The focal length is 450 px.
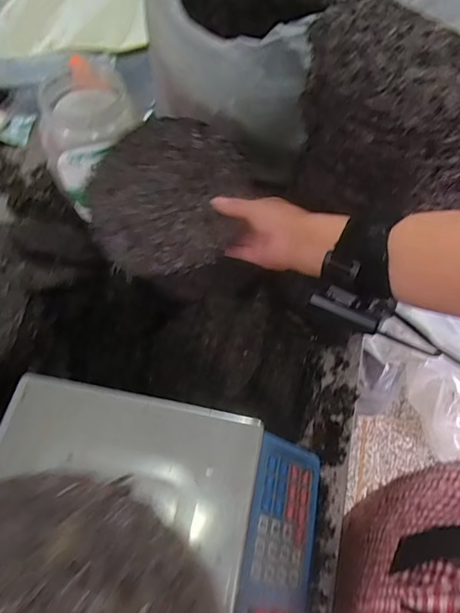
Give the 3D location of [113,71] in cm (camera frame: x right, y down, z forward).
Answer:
(-28.7, -57.9, 110.0)

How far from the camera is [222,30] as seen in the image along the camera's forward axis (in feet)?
2.229

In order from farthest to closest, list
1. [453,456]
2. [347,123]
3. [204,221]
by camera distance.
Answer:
[453,456]
[204,221]
[347,123]

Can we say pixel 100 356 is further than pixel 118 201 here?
Yes

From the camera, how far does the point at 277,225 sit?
0.457m

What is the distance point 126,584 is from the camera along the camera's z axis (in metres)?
0.258

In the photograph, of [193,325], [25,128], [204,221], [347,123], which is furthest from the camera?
[25,128]

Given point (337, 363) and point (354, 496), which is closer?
point (337, 363)

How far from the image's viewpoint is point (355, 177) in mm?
471

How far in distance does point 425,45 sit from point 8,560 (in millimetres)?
546

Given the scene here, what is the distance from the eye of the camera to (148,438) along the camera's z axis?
0.399 meters

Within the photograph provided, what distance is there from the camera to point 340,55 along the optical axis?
1.364ft

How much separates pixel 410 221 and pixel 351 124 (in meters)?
0.128

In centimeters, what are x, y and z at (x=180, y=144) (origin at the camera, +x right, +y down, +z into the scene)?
(-6.1, -19.8, 54.7)

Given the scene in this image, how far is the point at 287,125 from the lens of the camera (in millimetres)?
610

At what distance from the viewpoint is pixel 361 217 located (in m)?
0.507

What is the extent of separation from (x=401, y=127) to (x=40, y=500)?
0.414m

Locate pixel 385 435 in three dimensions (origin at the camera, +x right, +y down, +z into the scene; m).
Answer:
(0.441, 0.366, 1.273)

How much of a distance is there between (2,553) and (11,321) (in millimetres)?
240

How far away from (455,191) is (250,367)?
0.295 meters

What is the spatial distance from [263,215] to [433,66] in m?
0.209

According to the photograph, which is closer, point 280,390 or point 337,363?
point 280,390

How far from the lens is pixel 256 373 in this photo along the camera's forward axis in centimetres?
54.2
